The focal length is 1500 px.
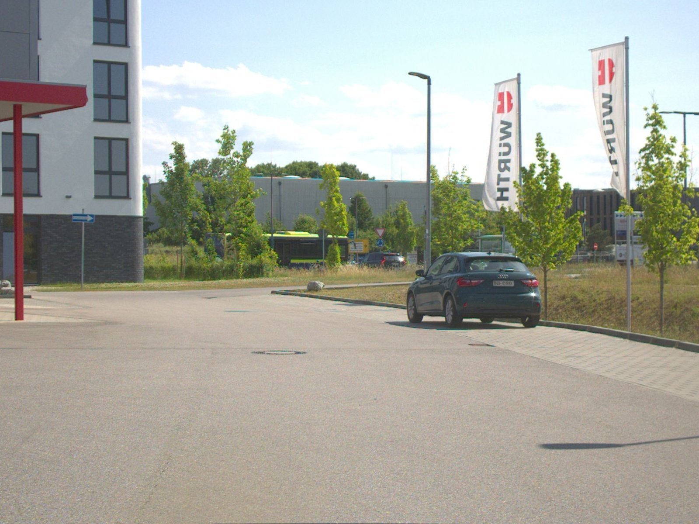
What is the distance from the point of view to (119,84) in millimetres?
62910

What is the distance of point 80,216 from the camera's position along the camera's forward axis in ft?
201

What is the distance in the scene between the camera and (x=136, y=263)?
2474 inches

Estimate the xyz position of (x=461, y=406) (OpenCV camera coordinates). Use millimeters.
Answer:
(1038, 1332, 13921)

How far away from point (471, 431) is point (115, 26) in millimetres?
52843

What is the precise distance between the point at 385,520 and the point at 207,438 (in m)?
3.83

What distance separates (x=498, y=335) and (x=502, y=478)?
1545 centimetres

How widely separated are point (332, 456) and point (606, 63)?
29.7m

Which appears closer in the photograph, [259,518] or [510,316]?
[259,518]

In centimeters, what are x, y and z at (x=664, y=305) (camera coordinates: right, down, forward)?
(844, 117, 4033)

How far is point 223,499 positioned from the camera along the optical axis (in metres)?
8.83

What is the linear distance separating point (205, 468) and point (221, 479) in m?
0.64

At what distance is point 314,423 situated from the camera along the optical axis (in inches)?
497

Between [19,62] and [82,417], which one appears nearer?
[82,417]

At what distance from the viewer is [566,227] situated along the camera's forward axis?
131 ft

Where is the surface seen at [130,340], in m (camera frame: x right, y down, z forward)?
(-3.29, 1.17, 22.42)

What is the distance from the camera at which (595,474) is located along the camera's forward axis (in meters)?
9.88

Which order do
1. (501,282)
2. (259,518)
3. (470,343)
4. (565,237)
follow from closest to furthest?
(259,518) → (470,343) → (501,282) → (565,237)

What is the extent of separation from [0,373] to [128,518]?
9267 mm

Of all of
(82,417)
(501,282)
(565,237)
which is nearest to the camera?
(82,417)

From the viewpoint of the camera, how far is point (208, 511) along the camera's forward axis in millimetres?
8455

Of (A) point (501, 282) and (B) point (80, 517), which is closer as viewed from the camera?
(B) point (80, 517)

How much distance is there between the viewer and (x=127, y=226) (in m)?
62.6
